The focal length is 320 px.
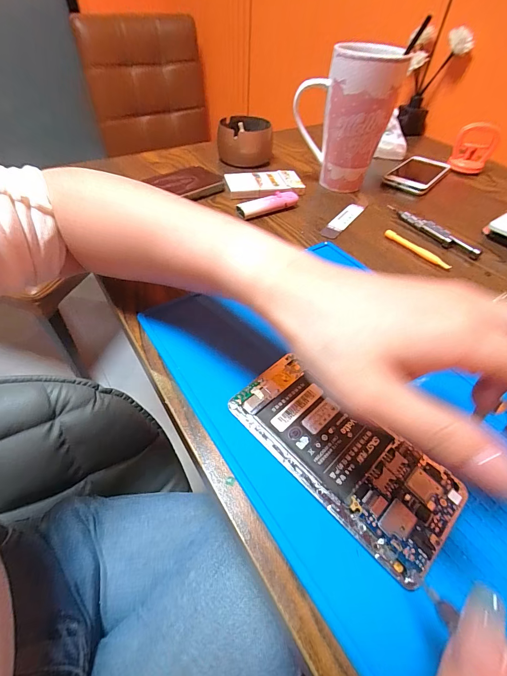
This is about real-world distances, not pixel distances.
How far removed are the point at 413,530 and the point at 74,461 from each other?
17.97 inches

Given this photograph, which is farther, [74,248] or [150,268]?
[74,248]

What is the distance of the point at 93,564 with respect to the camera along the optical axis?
32.7 cm

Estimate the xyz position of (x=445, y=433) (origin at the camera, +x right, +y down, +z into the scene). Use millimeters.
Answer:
(71, 35, 117)

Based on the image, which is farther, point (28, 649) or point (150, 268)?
point (28, 649)

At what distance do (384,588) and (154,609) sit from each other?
0.229m

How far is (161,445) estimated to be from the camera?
21.48 inches

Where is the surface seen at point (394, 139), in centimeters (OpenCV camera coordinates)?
(24.3, -34.2, 54.8)

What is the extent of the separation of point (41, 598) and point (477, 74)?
1.123 metres

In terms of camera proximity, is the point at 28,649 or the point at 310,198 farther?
the point at 310,198

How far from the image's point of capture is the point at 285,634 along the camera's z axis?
10.02 inches

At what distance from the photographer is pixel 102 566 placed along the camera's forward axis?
337 mm

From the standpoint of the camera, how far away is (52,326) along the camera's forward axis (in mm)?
834

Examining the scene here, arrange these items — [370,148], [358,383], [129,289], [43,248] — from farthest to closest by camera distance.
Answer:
[370,148] → [129,289] → [43,248] → [358,383]

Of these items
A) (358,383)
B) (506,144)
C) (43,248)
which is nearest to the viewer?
(358,383)

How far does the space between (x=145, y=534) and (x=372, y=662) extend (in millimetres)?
291

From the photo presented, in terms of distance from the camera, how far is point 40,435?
433mm

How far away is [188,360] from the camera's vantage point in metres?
0.249

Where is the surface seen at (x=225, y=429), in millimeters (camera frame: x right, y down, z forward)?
(-19, 61, 212)

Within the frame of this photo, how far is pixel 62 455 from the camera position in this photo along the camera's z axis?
45.1cm

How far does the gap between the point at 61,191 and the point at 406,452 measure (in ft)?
0.965

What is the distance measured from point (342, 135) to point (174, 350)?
1.166ft

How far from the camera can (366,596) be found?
0.521ft
